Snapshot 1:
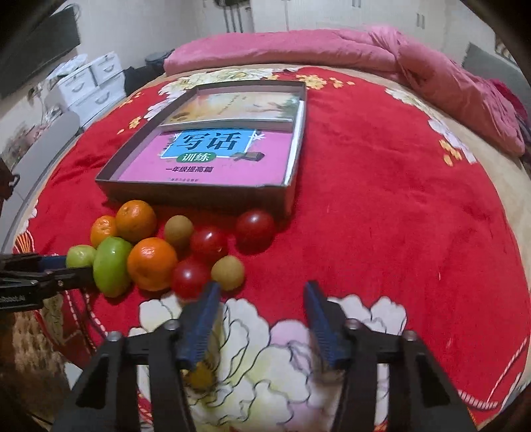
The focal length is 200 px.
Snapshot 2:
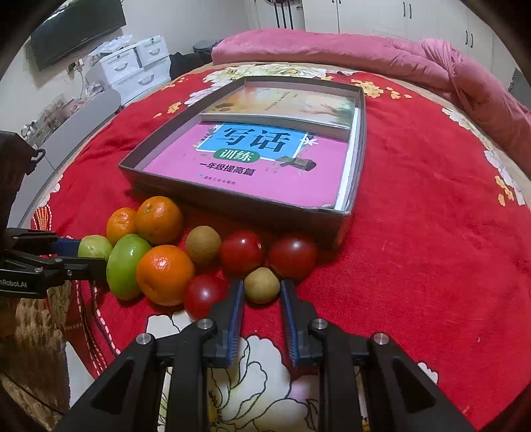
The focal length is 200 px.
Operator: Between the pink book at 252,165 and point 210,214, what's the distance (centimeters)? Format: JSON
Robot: {"estimate_cm": 6.2}
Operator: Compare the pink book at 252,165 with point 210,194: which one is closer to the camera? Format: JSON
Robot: {"estimate": "point 210,194"}
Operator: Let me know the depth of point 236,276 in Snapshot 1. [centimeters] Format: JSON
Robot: {"estimate_cm": 13.2}
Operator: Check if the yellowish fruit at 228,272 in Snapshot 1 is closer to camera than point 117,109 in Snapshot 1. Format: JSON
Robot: {"estimate": true}
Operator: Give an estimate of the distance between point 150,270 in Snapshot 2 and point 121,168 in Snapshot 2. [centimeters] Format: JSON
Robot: {"estimate_cm": 13.6}
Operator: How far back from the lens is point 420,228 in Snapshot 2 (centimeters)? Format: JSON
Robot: {"estimate_cm": 12.5}
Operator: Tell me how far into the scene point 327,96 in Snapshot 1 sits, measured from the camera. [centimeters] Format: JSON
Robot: {"estimate_cm": 29.4}
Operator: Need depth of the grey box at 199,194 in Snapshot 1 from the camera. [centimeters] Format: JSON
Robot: {"estimate_cm": 15.7}
